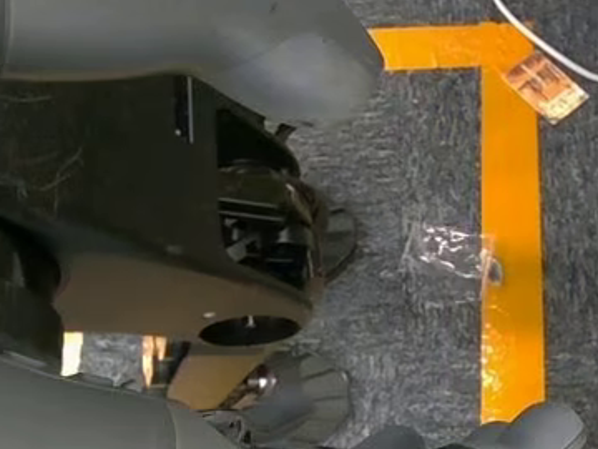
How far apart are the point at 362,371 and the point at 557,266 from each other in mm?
238

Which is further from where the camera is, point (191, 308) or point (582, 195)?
point (582, 195)

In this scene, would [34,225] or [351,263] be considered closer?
[34,225]

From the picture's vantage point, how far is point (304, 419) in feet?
2.367

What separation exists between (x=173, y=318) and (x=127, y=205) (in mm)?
84

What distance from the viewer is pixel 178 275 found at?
0.913 ft

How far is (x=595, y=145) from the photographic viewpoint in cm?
79.7

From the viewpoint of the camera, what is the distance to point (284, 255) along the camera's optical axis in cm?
35.0

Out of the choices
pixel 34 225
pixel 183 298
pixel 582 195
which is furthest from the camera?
pixel 582 195

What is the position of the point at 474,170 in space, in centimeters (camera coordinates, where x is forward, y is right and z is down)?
(81.5, 20.3, -6.2)

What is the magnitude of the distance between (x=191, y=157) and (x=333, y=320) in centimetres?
50.1

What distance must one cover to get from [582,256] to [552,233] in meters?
0.041

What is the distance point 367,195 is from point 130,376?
33.3 centimetres

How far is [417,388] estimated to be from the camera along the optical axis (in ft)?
2.376

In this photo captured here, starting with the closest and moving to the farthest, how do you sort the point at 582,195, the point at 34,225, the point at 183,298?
the point at 34,225, the point at 183,298, the point at 582,195

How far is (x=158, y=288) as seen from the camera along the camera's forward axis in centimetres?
29.0

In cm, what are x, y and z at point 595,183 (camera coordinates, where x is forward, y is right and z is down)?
(77.7, 33.4, -4.6)

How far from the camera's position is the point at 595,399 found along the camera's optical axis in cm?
68.1

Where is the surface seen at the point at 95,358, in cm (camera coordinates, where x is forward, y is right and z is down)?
(82.2, -22.5, 15.1)

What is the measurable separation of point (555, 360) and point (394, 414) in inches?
6.93

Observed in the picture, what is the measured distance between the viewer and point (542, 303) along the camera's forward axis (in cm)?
73.2

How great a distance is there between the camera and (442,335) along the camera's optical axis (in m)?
0.742
